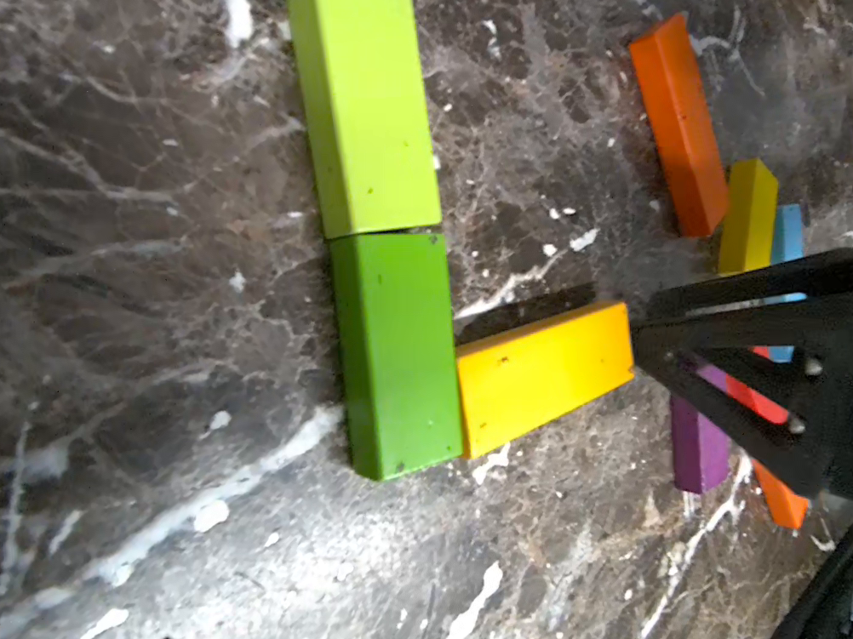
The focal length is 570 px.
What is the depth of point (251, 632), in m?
0.141
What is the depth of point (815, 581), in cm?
41.3
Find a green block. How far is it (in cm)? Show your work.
Location: (351, 11)
Endpoints: (305, 102), (423, 85)
Apparent span = sqrt((423 - 305)^2 + (102 - 85)^2) = 119 px
Physical span: about 3.2 cm
Distance = focal length * physical span / apparent span = 570 * 3.2 / 119 = 15.3 cm
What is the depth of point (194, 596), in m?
0.132
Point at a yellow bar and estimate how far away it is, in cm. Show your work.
Location: (549, 366)
Endpoints: (527, 325), (556, 417)
Apparent span = sqrt((556 - 527)^2 + (417 - 325)^2) = 96 px
Physical span: about 3.1 cm
Distance = focal length * physical span / apparent span = 570 * 3.1 / 96 = 18.4 cm
